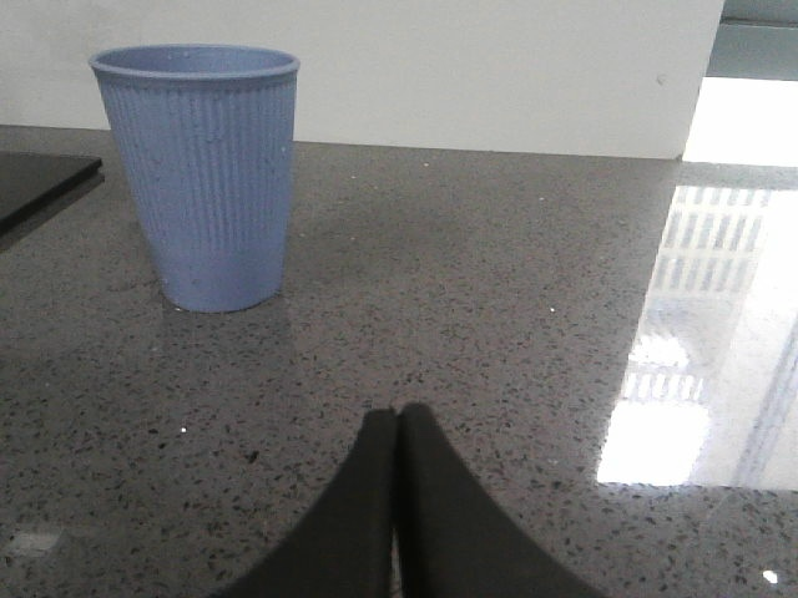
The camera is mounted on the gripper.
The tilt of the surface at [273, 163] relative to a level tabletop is 83 deg.
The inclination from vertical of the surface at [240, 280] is 9 deg.
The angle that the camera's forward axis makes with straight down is 60 deg.
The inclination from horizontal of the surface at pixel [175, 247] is 81 deg.
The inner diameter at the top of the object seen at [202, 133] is 3 inches.
